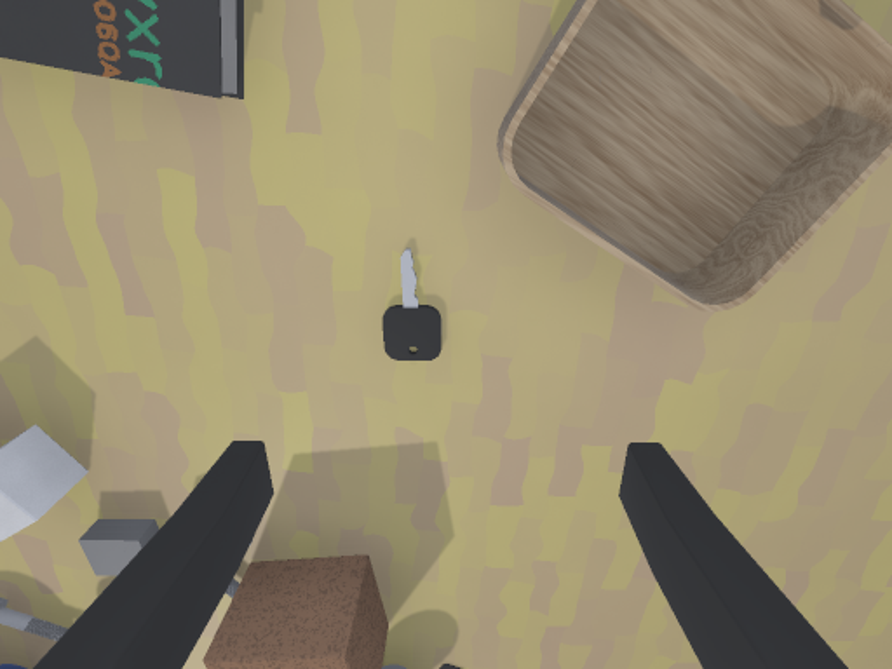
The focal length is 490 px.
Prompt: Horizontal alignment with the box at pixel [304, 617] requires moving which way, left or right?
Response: Left.

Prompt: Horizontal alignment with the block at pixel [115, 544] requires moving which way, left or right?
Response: Left.

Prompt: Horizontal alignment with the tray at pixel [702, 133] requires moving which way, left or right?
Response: Right.

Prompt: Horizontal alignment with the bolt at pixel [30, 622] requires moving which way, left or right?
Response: Left.

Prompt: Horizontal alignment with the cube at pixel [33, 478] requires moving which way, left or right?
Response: Left.

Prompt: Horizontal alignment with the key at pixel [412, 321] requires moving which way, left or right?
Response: Left.

